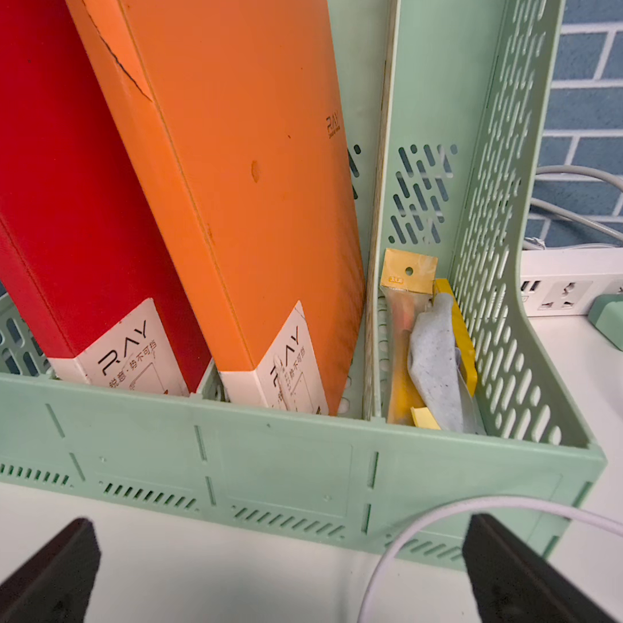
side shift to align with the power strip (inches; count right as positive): +9
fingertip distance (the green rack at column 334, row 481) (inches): 3
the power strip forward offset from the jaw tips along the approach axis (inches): 9
